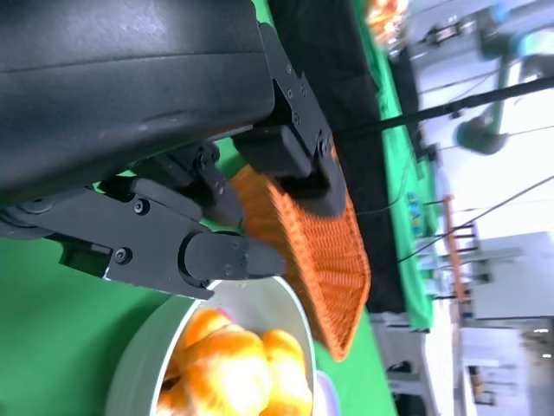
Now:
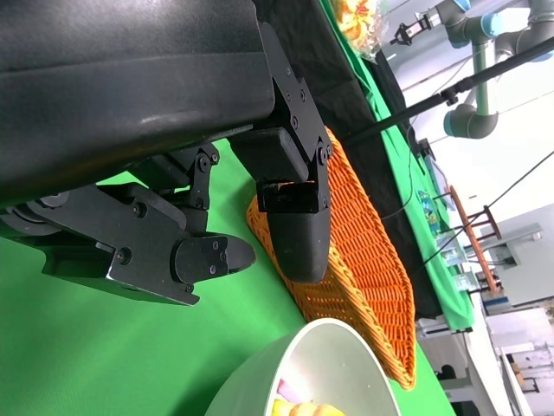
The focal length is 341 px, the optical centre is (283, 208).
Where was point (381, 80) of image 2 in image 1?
[397, 78]
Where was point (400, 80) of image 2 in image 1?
[424, 80]
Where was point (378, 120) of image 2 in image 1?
[382, 118]
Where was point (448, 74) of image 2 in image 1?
[472, 83]
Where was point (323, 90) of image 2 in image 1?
[336, 79]
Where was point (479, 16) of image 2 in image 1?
[509, 34]
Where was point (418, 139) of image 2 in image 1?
[427, 143]
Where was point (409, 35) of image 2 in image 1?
[438, 38]
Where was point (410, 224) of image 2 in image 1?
[393, 223]
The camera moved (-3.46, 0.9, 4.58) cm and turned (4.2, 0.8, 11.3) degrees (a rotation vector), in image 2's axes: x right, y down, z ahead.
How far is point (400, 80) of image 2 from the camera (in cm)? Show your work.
In image 1: (424, 80)
Lens distortion: small
Corrected for the turn = (424, 80) rotated by (-4.2, -0.8, -11.3) degrees = (390, 85)
Disparity in x = 390 - 400 = -10 px
Pixels from centre = 390 - 283 = 107 px
Depth = (focal length * move right - pixels from centre * move ahead) / disparity = (341 * (-3.46) - 107 * 4.58) / (-10) = (-1179.86 - 490.06) / (-10) = -1669.92 / (-10) = 167.0 cm
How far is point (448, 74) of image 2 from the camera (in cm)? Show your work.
In image 1: (472, 83)
Lens distortion: small
Corrected for the turn = (472, 83) rotated by (-4.2, -0.8, -11.3) degrees = (436, 79)
Disparity in x = 436 - 448 = -12 px
Pixels from centre = 436 - 283 = 153 px
Depth = (focal length * move right - pixels from centre * move ahead) / disparity = (341 * (-3.46) - 153 * 4.58) / (-12) = (-1179.86 - 700.74) / (-12) = -1880.6 / (-12) = 156.7 cm
